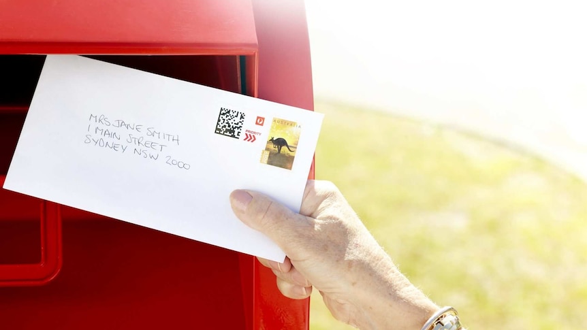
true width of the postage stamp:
24 mm
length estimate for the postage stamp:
36 mm
